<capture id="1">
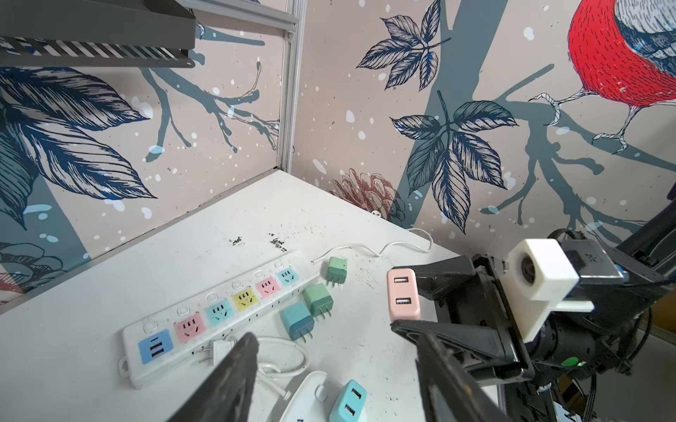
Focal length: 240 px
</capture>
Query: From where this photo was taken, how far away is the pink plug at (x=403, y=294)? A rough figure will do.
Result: 20 cm
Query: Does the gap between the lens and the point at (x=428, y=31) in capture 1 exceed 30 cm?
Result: yep
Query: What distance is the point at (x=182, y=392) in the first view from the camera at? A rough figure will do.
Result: 32 cm
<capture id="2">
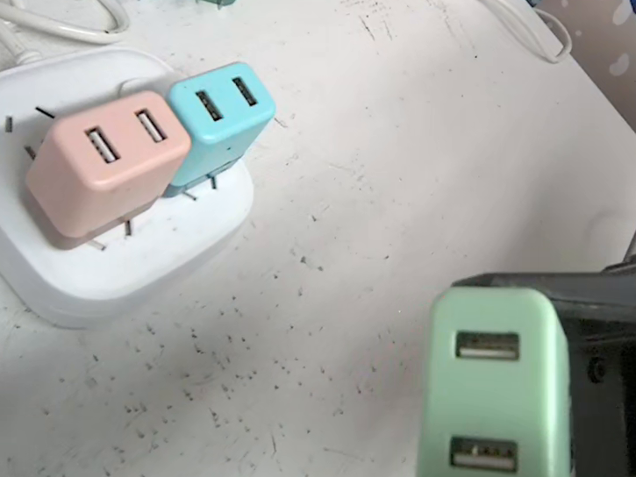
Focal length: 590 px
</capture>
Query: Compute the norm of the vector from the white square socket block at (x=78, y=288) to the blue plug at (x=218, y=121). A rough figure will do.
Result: 7 cm
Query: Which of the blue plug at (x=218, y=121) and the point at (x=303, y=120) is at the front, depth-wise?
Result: the blue plug at (x=218, y=121)
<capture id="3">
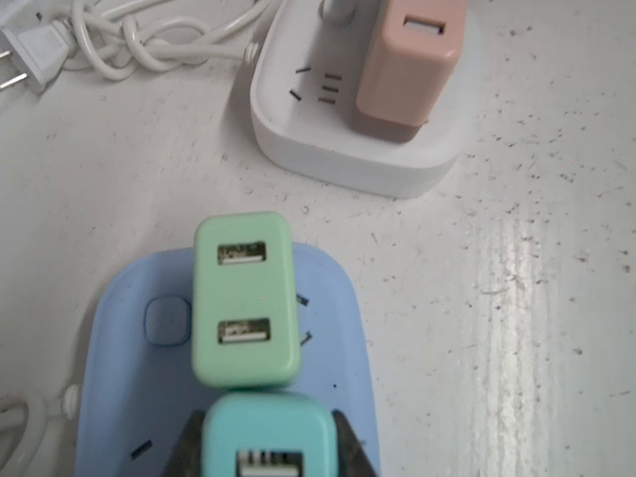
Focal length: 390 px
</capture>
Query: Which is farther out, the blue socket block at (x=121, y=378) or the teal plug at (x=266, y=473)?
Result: the blue socket block
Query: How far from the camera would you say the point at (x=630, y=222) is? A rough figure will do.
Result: 19 cm
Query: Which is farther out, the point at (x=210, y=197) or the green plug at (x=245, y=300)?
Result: the point at (x=210, y=197)
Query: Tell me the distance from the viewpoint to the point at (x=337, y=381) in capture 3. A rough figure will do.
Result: 14 cm
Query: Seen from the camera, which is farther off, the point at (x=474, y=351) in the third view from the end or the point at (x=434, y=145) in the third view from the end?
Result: the point at (x=434, y=145) in the third view from the end
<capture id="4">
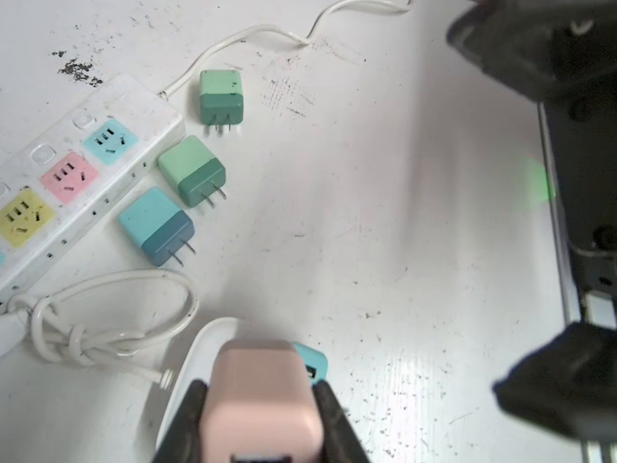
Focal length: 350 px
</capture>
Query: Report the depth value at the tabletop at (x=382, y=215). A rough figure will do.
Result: 33 cm
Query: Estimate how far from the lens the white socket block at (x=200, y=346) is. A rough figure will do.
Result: 23 cm
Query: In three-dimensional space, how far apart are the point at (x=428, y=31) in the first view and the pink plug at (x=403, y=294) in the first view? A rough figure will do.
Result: 56 cm
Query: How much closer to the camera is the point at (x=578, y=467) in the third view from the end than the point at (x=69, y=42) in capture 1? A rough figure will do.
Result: 6 cm
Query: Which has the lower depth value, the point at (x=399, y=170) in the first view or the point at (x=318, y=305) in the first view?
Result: the point at (x=318, y=305) in the first view
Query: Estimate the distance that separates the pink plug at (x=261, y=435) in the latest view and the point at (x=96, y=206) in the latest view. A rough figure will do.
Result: 25 cm
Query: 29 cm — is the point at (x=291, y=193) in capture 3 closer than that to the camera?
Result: yep
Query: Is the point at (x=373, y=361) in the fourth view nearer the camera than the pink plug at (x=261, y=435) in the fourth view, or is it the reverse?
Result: the pink plug at (x=261, y=435) in the fourth view
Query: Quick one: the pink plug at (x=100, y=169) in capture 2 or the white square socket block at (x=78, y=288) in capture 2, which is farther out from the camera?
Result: the white square socket block
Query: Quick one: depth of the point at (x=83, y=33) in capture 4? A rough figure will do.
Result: 33 cm
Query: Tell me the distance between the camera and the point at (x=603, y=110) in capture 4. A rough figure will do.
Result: 12 cm
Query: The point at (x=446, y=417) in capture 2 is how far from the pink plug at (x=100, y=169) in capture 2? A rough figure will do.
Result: 13 cm
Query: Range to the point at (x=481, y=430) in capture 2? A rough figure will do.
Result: 11 cm
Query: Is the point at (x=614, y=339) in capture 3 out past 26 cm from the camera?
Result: nope
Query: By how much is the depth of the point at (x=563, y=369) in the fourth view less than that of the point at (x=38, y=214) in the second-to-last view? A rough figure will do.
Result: 9 cm
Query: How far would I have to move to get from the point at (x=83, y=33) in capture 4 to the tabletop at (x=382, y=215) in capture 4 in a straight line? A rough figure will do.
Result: 36 cm
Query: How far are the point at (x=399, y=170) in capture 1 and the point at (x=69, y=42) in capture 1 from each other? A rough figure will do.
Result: 65 cm
